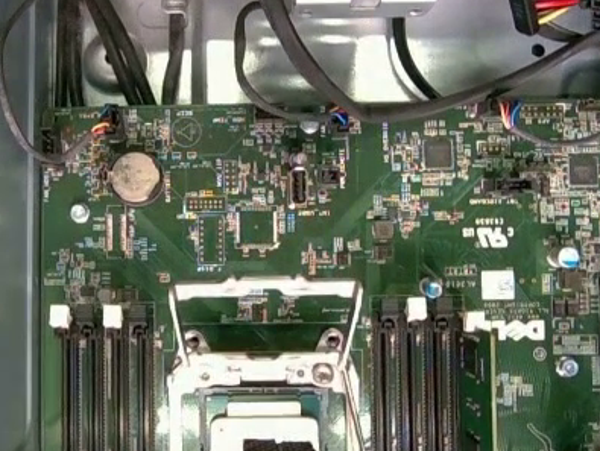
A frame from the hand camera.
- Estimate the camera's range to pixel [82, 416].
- 9.2 inches.
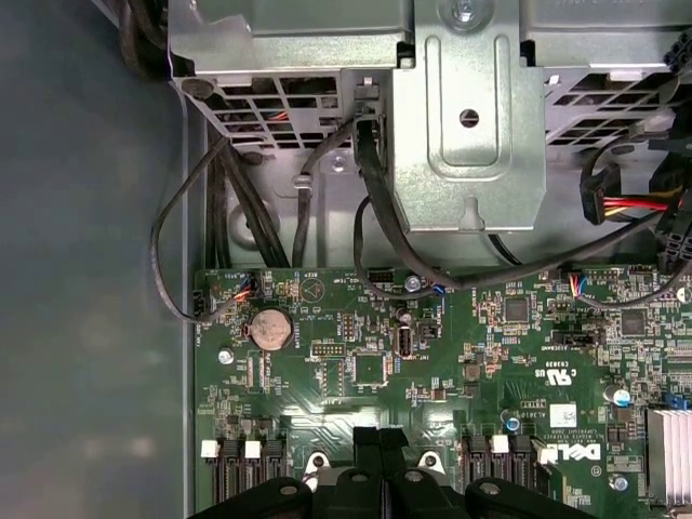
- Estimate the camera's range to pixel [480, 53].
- 5.3 inches.
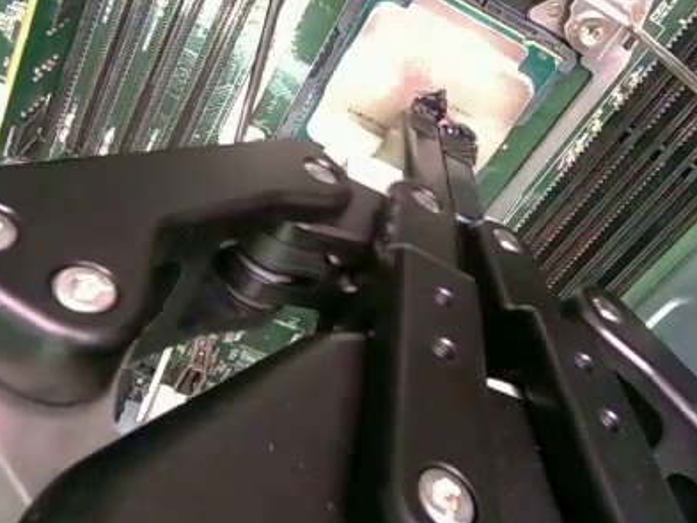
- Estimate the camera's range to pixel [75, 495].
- 2.3 inches.
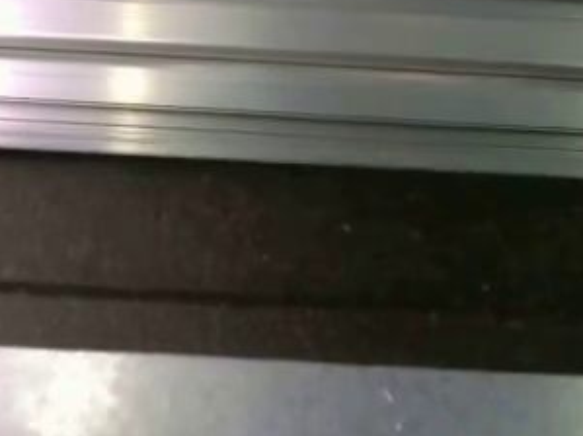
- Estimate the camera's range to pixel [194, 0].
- 9.1 inches.
